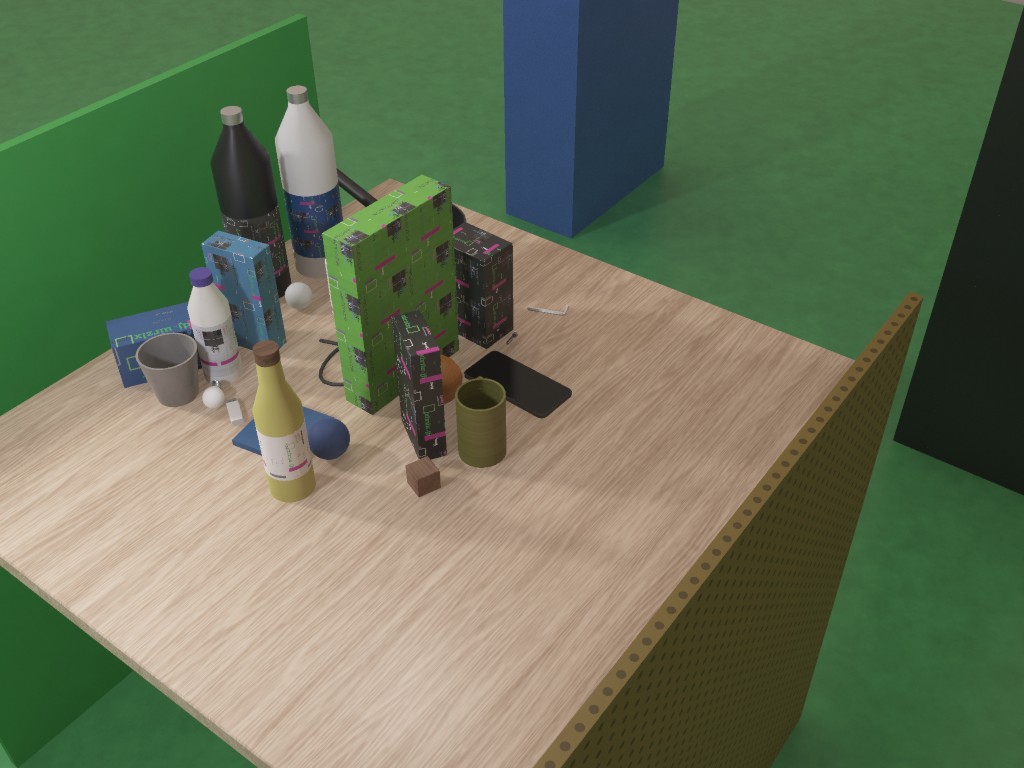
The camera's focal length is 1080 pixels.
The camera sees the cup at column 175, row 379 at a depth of 1.50 m.
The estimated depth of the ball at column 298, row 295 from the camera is 1.69 m.
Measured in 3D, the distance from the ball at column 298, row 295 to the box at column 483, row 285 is 0.32 m.
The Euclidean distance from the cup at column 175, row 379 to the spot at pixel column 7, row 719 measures 0.95 m.
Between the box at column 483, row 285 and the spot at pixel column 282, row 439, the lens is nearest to the spot at pixel column 282, row 439.
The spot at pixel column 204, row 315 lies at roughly 1.50 m from the camera.
